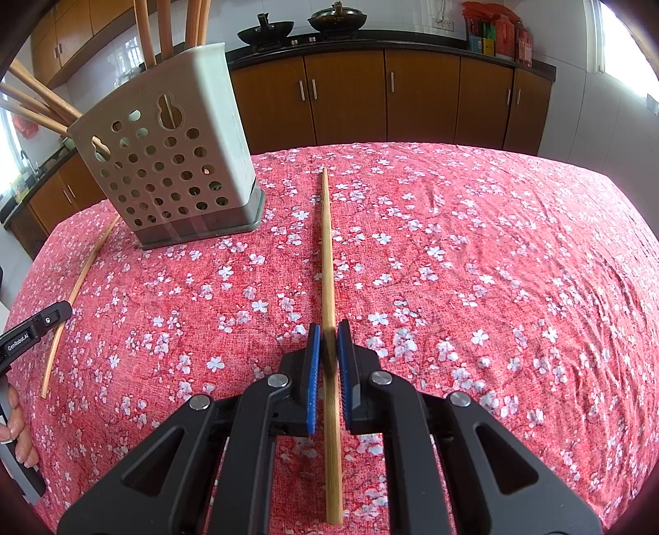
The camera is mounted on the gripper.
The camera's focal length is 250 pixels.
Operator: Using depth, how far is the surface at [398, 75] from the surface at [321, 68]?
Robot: 14.6 inches
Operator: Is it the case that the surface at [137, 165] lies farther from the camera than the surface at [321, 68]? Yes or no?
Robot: no
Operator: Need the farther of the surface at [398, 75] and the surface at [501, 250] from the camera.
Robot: the surface at [398, 75]
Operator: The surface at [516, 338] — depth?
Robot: 4.5 inches
